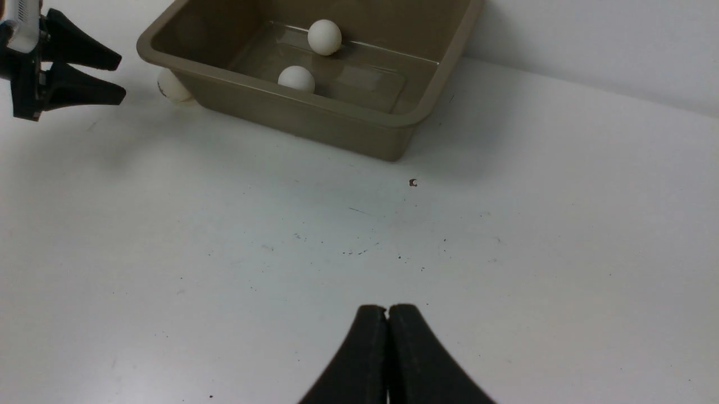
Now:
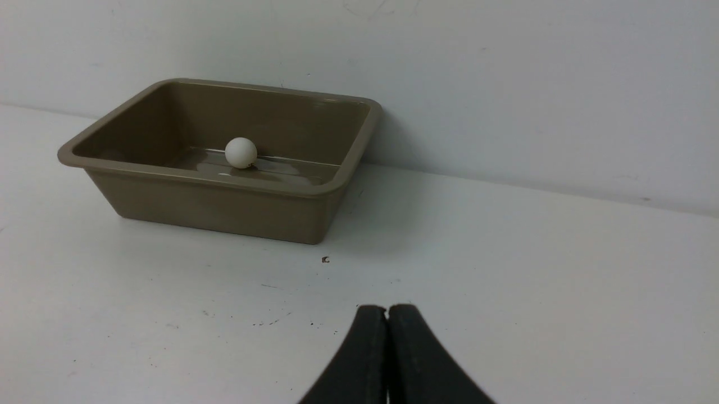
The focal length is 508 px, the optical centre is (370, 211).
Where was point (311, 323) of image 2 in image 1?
[398, 256]
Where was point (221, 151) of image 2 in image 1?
[303, 31]
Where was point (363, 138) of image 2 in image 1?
[464, 46]
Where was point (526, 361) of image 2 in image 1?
[612, 319]
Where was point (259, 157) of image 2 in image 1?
[344, 43]
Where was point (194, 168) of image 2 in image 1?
[273, 52]
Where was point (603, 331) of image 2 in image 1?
[697, 293]
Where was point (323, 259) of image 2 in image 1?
[411, 182]
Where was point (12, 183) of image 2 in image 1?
hidden
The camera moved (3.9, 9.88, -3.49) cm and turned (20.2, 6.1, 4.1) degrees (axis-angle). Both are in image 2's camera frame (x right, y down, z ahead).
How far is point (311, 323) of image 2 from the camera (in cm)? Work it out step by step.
In image 1: (398, 256)
Lens distortion: small
Corrected for the turn = (398, 256) rotated by (-20.2, -6.1, -4.1) degrees = (354, 450)
Disparity in y = 450 - 323 = 127 px
Pixels from centre = 450 - 211 = 239 px
Depth = (focal length * move down - pixels from centre * move ahead) / disparity = (508 * 9.88 - 239 * (-3.49)) / 127 = (5019.04 - (-834.11)) / 127 = 5853.15 / 127 = 46.1 cm
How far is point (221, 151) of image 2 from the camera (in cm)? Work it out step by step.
In image 1: (303, 31)
Lens distortion: small
Corrected for the turn = (303, 31) rotated by (-20.2, -6.1, -4.1) degrees = (246, 222)
Disparity in y = 222 - 151 = 71 px
Pixels from centre = 222 - 211 = 11 px
Depth = (focal length * move down - pixels from centre * move ahead) / disparity = (508 * 9.88 - 11 * (-3.49)) / 71 = (5019.04 - (-38.39)) / 71 = 5057.43 / 71 = 71.2 cm
